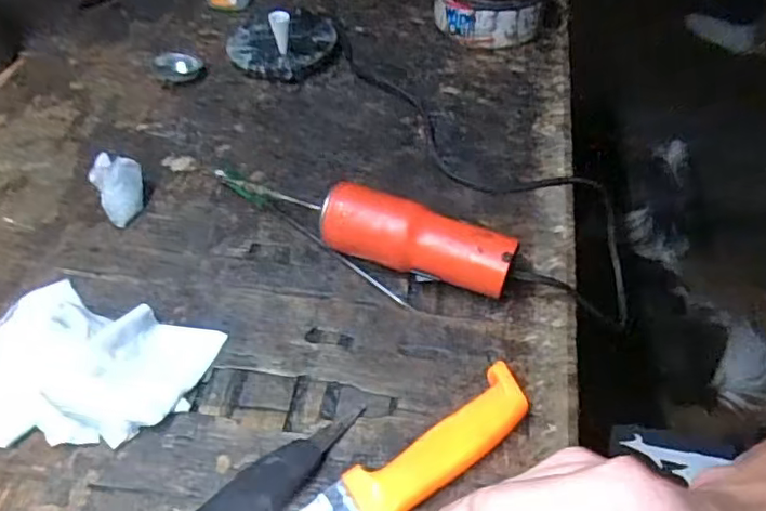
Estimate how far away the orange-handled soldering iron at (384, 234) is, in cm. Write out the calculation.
Edges: (216, 176), (511, 268)
Real size parallel to the image plane ≈ 20.7 cm
Apparent size = √((511 − 216)² + (268 − 176)²) = 309 px
Focal length ≈ 650 px
Distance from the camera = focal length × real size / apparent size = 650 × 20.7 / 309 = 43.5 cm
